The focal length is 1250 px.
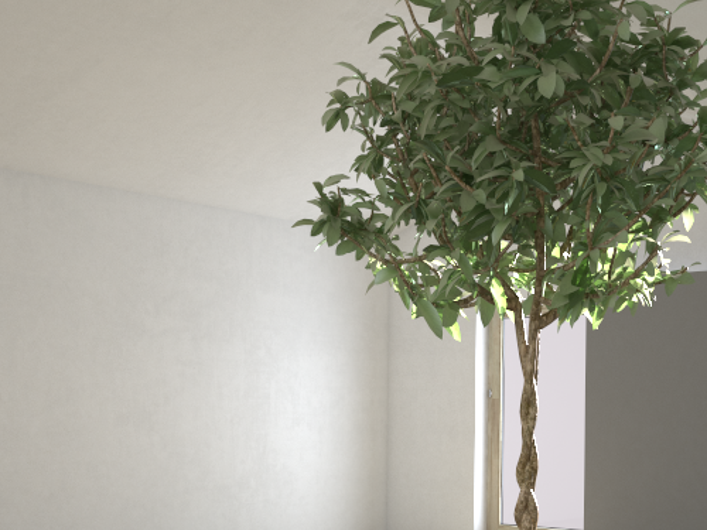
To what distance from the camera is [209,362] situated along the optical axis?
388 inches

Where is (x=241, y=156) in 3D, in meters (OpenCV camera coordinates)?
(-0.81, -0.78, 9.36)

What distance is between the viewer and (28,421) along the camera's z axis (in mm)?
8571

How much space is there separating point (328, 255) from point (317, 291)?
359 millimetres

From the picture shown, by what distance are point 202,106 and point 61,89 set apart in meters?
1.01

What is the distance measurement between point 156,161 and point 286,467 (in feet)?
9.37

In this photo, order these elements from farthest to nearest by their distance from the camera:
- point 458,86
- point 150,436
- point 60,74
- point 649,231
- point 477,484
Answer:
point 477,484
point 150,436
point 60,74
point 649,231
point 458,86

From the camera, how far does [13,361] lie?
8.53 m

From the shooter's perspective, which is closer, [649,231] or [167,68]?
[649,231]

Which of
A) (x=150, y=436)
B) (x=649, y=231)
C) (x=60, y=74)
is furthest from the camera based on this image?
(x=150, y=436)

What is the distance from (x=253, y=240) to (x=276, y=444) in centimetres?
168

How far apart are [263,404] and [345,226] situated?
8052 millimetres

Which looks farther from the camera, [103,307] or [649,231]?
[103,307]

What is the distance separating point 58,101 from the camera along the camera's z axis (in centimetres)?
804

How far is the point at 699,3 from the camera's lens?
17.7 ft

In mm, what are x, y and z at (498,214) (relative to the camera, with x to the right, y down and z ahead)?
(236, -81, 2053)

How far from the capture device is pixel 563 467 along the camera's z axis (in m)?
10.4

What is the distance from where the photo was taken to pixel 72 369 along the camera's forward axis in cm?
888

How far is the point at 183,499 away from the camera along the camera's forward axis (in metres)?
9.53

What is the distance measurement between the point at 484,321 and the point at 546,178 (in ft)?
1.67

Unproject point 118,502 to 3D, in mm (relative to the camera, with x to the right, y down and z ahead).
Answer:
(-1712, 1726, 9071)

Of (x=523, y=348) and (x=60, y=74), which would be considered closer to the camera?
(x=523, y=348)

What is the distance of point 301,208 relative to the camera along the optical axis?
413 inches
